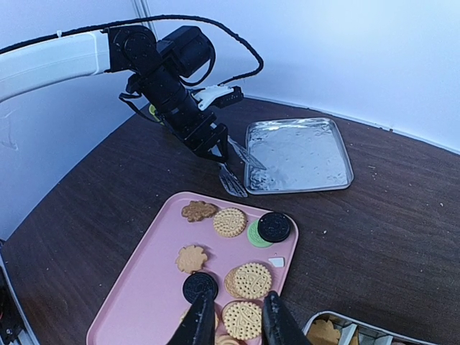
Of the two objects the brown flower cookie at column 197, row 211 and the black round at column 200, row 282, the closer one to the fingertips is the black round.
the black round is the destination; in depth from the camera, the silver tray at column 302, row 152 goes closer
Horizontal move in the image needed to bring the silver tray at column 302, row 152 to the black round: left.
